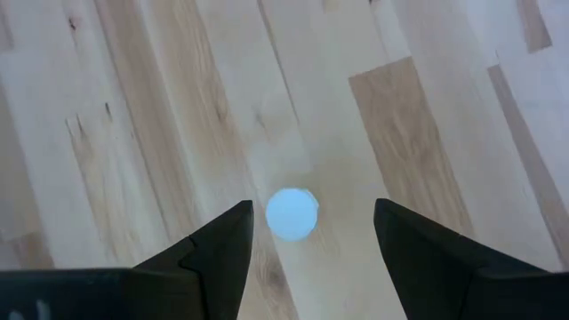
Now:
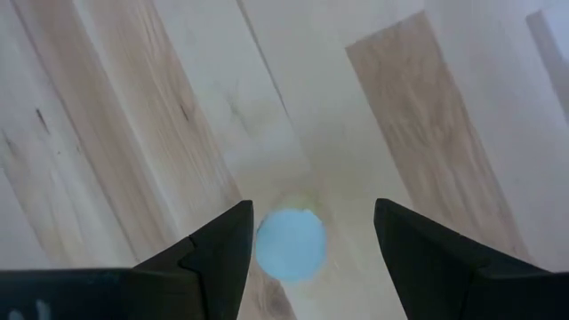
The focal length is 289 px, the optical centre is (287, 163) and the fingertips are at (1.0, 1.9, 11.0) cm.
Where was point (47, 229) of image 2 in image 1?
[99, 201]
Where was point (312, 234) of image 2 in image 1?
[308, 207]
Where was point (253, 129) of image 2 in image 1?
[271, 133]
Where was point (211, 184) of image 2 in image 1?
[232, 173]
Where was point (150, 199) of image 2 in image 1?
[184, 182]
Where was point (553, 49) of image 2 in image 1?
[509, 94]
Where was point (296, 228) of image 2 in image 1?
[296, 202]
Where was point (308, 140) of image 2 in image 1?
[312, 145]
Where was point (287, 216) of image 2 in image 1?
[290, 194]
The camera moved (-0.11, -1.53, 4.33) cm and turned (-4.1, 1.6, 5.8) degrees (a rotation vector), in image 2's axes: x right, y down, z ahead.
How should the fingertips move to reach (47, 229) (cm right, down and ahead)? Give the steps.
Match in image 1: (99, 201)
Lens distortion: small
With the camera's turn undone = (99, 201) rotated by (4.1, -1.6, -5.8) degrees = (93, 200)
Disparity in x = 93 - 47 = 46 px
Pixels from centre = 93 - 287 = -194 px
Depth = (focal length · move right - pixels from centre · move ahead) / disparity = (289 · (-0.11) - (-194) · 4.33) / 46 = (-31.79 - (-840.02)) / 46 = 808.23 / 46 = 17.6 cm
Right of the camera ≈ -14.8 cm
Down from the camera ≈ 4.1 cm
Offset = (right, down, depth) - fingertips = (-14.8, 4.1, 17.6) - (1.0, 1.9, 11.0) = (-15.8, 2.2, 6.6) cm
Would closing now pinch that exact spot? no
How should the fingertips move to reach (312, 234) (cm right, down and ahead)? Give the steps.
Match in image 1: (308, 207)
Lens distortion: small
With the camera's turn undone = (308, 207) rotated by (4.1, -1.6, -5.8) degrees = (303, 184)
Disparity in y = 184 - 234 = -50 px
Pixels from centre = 184 - 163 = 21 px
Depth = (focal length · move down - pixels from centre · move ahead) / disparity = (289 · (-1.53) - 21 · 4.33) / (-50) = (-442.17 - 90.93) / (-50) = -533.1 / (-50) = 10.7 cm
Right of the camera = (x - centre x) · depth / focal length = (312 - 287) · 10.7 / 289 = 0.9 cm
Down from the camera = (y - centre y) · depth / focal length = (234 - 163) · 10.7 / 289 = 2.6 cm
Offset = (right, down, depth) - fingertips = (0.9, 2.6, 10.7) - (1.0, 1.9, 11.0) = (-0.1, 0.7, -0.3) cm
Would closing now pinch that exact spot? yes
